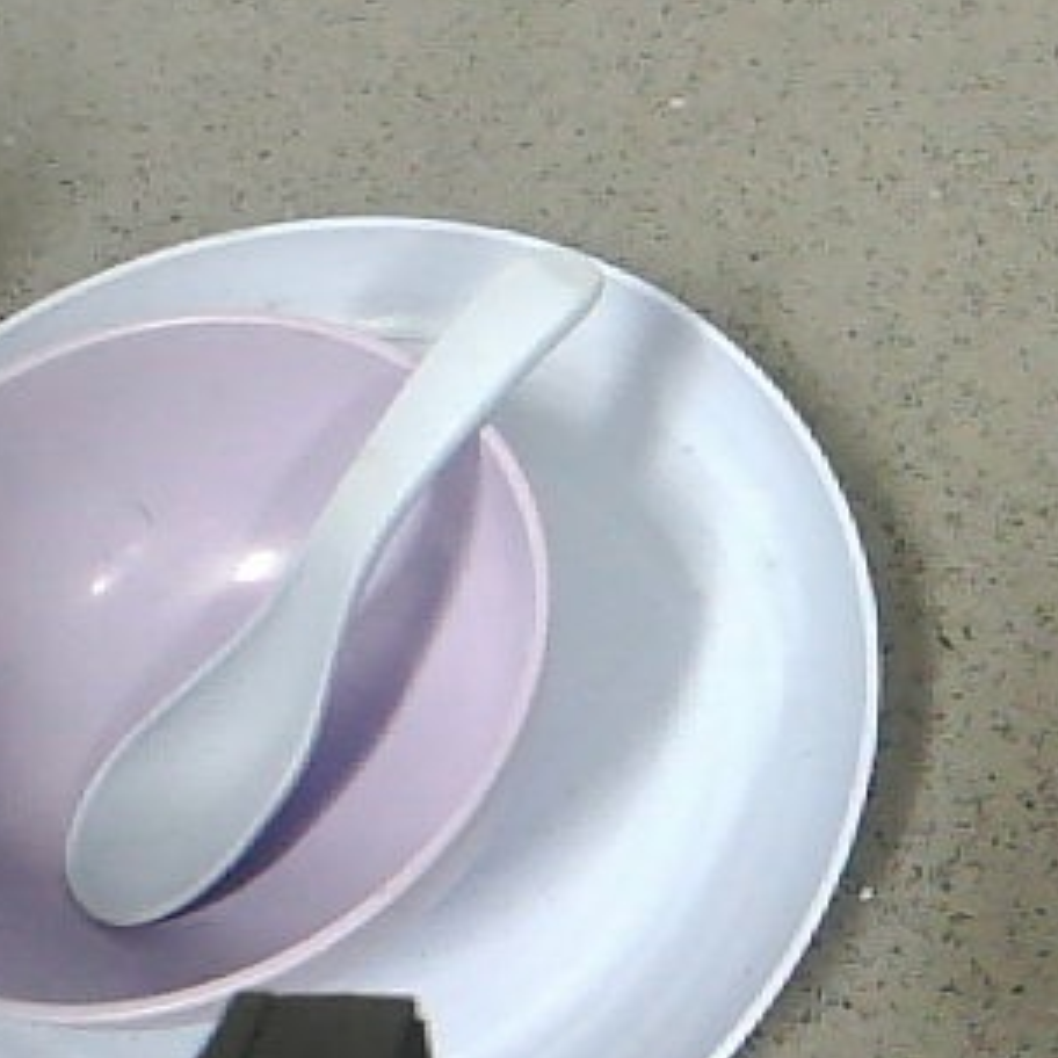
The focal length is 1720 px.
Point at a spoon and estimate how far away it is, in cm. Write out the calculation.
Pixel: (210, 760)
Edge pixels: (91, 910), (597, 272)
Size in pixels = sqrt((597 - 91)**2 + (910 - 272)**2) = 814 px
Actual size ~ 15.0 cm
Depth = focal length * actual size / size in pixels = 1720 * 15.0 / 814 = 31.7 cm
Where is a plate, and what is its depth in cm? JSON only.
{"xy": [628, 917], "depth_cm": 32.1}
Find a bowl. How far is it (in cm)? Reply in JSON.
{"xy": [64, 541], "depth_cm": 34.2}
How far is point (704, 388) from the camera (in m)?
0.359
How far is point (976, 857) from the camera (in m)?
0.330
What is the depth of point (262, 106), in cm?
44.3
